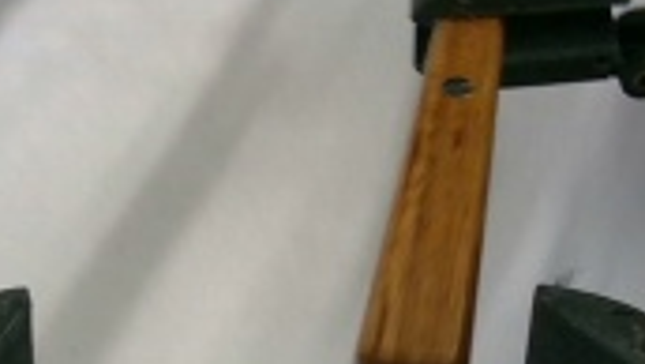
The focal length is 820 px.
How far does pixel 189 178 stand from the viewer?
23.8cm

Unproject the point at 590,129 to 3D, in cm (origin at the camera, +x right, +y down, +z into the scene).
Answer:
(8.9, -1.7, 29.2)

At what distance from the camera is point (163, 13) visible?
0.861ft

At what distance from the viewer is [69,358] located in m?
0.202

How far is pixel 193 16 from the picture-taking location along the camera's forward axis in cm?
26.6

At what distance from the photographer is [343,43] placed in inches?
10.96

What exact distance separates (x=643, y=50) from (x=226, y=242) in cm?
11.4

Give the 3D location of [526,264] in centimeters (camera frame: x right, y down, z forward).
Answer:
(6.2, 2.6, 25.8)

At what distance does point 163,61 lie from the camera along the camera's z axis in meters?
0.254

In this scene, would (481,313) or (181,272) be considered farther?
(481,313)

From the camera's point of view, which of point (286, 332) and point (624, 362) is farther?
point (286, 332)

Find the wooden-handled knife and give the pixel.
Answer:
[436, 219]

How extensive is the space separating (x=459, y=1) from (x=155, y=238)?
10.2cm

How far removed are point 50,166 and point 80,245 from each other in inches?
1.01

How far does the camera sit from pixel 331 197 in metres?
0.249

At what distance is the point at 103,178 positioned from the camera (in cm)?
22.9

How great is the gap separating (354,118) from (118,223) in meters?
0.084

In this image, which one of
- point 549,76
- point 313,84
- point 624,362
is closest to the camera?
point 624,362
